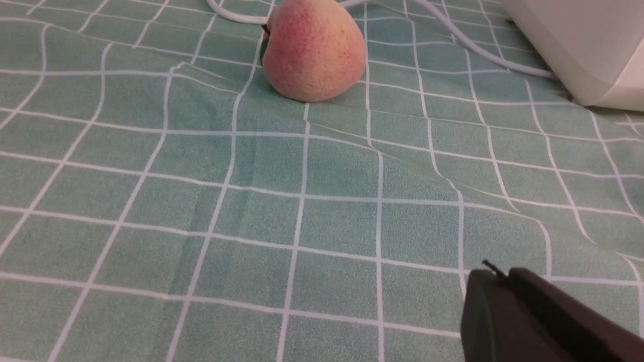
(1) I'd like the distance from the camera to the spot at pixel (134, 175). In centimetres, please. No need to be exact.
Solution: Looks like 25 cm.
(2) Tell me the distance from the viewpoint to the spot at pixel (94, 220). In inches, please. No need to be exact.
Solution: 9 in.
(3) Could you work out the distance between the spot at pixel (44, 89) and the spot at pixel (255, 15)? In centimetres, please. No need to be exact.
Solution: 20 cm
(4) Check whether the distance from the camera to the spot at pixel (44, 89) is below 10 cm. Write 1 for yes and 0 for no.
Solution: 0
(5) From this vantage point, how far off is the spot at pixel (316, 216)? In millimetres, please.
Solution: I'd say 258 mm.
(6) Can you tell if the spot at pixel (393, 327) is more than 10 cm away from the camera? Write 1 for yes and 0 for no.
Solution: 1
